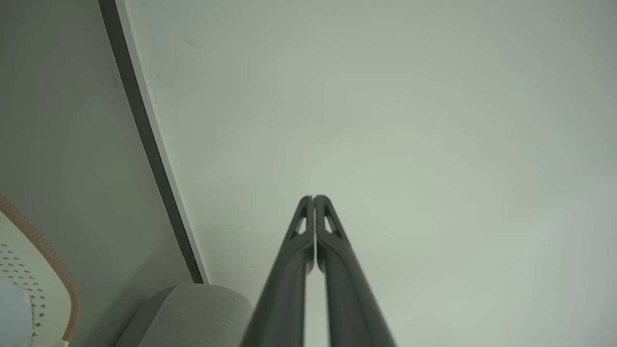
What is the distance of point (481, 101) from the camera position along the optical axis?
0.57 m

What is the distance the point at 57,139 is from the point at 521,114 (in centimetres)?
105.0

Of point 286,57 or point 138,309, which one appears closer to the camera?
point 286,57

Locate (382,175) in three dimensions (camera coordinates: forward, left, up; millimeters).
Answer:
(690, -215, 26)

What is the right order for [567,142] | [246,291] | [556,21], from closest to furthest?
[556,21]
[567,142]
[246,291]

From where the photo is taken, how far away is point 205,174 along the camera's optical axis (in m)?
0.71

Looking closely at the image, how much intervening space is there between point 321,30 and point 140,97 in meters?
0.48

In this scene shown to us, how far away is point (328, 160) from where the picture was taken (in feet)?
2.20

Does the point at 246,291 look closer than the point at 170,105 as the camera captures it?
No

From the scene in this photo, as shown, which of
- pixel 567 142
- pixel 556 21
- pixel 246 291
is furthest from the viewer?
pixel 246 291

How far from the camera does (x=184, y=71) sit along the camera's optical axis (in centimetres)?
56.5

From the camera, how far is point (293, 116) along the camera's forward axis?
2.015ft

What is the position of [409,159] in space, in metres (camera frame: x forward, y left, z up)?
(0.661, -0.285, 0.071)

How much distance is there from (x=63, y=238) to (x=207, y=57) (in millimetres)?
492

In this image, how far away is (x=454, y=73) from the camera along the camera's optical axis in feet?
1.80

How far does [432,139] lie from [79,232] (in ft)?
2.84

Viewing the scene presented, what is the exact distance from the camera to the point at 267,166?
0.69m

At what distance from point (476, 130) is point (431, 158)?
13.0 centimetres

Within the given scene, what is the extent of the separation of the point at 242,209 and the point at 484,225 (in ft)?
2.62

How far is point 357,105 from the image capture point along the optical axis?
1.952ft

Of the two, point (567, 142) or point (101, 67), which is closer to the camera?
point (101, 67)

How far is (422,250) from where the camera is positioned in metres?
0.82

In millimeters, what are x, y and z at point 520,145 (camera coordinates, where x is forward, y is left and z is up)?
(620, -578, 106)
